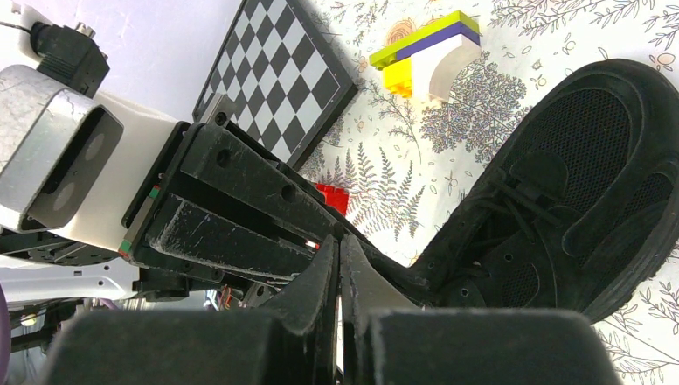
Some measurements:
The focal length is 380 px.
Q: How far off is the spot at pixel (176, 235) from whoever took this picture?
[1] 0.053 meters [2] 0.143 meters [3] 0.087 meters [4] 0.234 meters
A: 2
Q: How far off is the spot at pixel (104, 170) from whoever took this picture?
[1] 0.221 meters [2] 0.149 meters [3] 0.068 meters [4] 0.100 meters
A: 2
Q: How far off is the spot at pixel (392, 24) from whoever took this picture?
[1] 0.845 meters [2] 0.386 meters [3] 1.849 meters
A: 2
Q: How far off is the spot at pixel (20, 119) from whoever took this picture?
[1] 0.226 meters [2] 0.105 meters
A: 2
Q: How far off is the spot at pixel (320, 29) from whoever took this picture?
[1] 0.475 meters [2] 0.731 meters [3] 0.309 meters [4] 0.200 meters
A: 1
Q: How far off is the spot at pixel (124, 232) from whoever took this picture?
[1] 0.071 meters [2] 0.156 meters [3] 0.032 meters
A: 2
